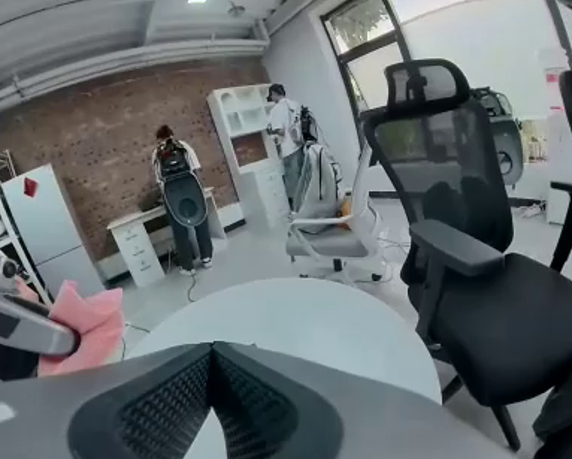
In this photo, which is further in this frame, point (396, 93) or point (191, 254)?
point (191, 254)

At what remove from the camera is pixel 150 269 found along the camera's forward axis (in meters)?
2.040

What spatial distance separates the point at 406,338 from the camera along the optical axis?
11.79 inches

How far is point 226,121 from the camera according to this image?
2790 mm

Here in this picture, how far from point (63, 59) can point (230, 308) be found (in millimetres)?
3314

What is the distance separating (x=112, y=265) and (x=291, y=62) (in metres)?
3.815

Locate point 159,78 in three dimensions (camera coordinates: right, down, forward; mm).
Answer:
(-1527, -2032, 2310)

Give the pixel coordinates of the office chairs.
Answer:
(441, 139)

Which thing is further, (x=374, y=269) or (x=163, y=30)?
(x=163, y=30)

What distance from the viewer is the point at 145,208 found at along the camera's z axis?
2.259 meters

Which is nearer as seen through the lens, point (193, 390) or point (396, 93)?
point (193, 390)

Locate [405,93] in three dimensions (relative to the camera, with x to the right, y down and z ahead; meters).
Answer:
(0.430, -0.450, 0.712)

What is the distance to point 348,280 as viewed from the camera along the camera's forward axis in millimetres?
1380

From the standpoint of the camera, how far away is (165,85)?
237.7 cm

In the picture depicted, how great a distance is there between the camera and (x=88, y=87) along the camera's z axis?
174.1cm

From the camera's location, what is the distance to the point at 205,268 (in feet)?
7.425

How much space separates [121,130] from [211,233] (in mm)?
1721

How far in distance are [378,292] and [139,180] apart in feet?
8.724
